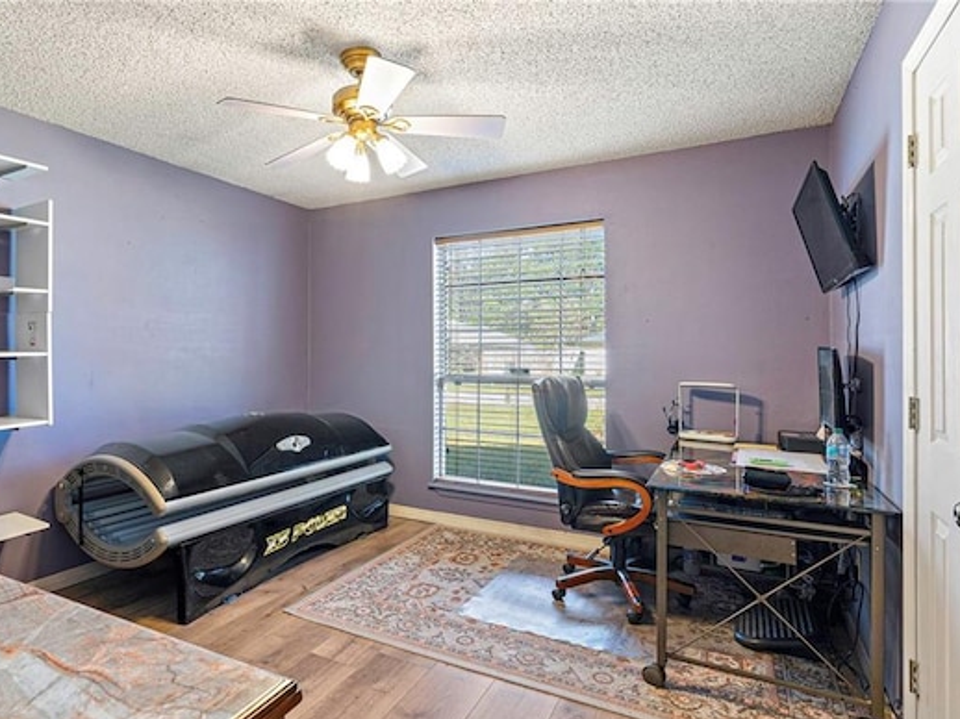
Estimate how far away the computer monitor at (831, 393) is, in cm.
230.3
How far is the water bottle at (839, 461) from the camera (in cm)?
225.0
